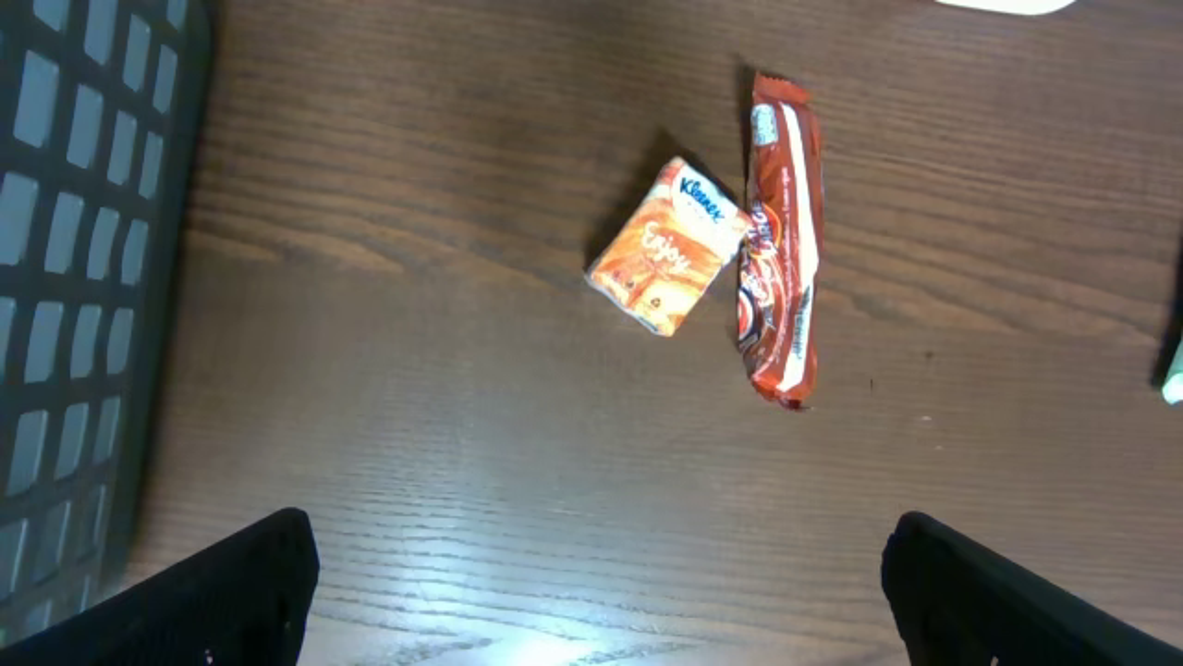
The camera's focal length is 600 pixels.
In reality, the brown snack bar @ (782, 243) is 3.7 centimetres wide.
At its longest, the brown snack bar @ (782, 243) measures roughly 16.6 centimetres.
